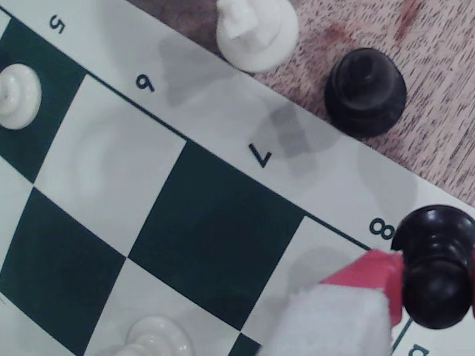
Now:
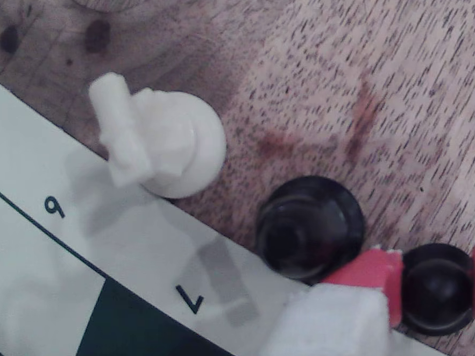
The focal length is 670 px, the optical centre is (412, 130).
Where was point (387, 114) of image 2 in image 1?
[426, 12]
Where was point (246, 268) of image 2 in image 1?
[309, 128]
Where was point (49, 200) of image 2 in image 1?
[141, 78]
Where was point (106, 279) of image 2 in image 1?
[186, 142]
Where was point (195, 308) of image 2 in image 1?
[263, 163]
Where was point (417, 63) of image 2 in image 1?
out of view
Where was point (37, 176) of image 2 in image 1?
[131, 59]
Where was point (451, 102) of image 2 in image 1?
out of view
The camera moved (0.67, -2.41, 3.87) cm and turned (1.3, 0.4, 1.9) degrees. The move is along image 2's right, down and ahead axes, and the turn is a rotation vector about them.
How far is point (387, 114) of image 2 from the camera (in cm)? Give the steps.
In image 1: (426, 12)
Lens distortion: small
Without the rotation = (426, 12) rotated by (-1.3, -0.4, -1.9) degrees = (418, 27)
Parallax in y = 27 − 114 = -87 px
Pixels from centre = 27 − 130 = -103 px
Depth = (focal length × move down − pixels from centre × move ahead) ÷ parallax = (670 × (-2.41) − (-103) × 3.87) ÷ (-87) = (-1614.7 − (-398.61)) ÷ (-87) = -1216.09 ÷ (-87) = 14.0 cm
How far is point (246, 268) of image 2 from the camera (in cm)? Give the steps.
In image 1: (309, 128)
Lens distortion: too large to triangulate
Estimated depth ≈ 12.8 cm
